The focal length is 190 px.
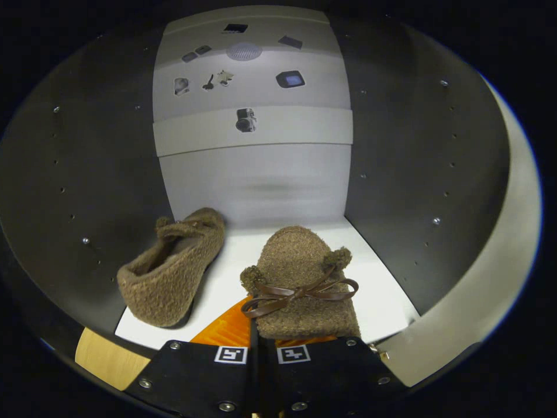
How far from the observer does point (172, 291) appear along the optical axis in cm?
12.9

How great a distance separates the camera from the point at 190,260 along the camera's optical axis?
0.165 metres

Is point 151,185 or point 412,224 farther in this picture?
point 151,185

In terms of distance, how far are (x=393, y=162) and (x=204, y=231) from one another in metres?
0.252

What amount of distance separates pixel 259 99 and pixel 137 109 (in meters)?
0.191

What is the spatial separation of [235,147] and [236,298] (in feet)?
0.805

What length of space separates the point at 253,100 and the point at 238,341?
32.8cm

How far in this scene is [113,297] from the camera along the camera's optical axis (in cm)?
12.8

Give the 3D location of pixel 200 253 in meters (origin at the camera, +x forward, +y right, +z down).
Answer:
(0.185, -0.082, 0.054)

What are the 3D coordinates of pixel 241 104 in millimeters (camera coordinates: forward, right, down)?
(255, -53, -188)

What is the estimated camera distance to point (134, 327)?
11.9cm

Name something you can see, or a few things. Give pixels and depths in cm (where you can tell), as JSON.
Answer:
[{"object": "open cabinet door", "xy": [515, 232]}, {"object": "open shoe cabinet", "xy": [74, 174]}, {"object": "back panel", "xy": [255, 116], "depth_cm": 26.5}, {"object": "white floor", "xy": [384, 303], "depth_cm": 16.6}]

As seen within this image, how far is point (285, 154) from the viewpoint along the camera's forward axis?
0.972 ft

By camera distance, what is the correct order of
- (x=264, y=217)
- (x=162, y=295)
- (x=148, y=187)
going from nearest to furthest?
(x=162, y=295)
(x=148, y=187)
(x=264, y=217)

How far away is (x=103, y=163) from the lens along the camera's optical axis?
5.56 inches

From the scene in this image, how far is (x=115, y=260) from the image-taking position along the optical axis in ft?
0.500

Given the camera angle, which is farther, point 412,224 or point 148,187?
point 148,187

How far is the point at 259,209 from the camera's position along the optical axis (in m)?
0.336
